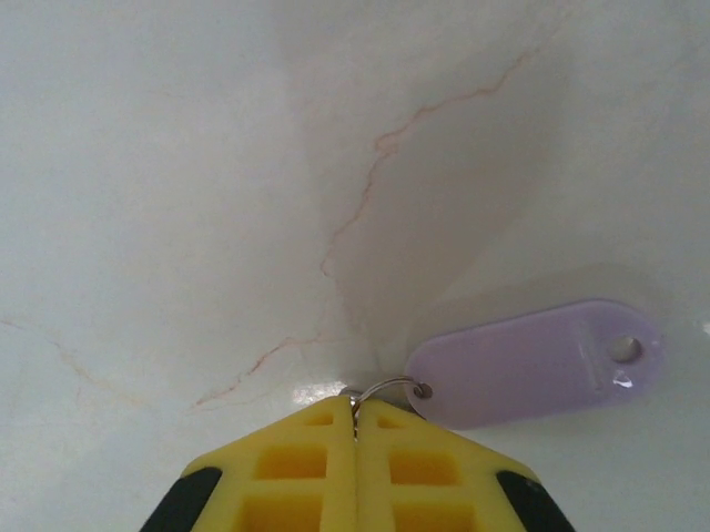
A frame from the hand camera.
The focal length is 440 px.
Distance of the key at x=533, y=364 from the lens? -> approximately 87 mm
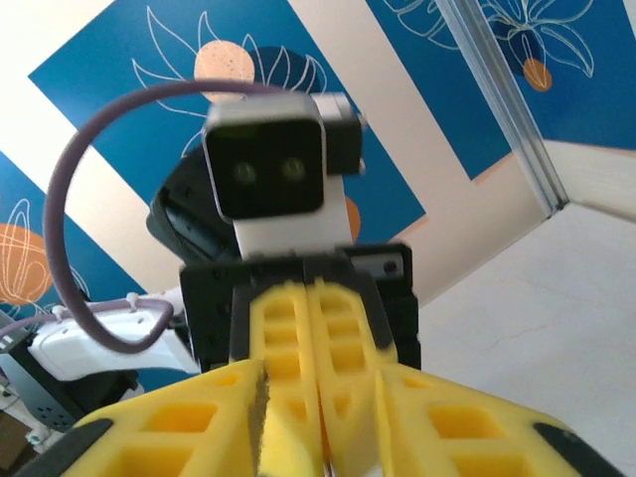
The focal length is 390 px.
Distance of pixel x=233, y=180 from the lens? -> approximately 145 mm
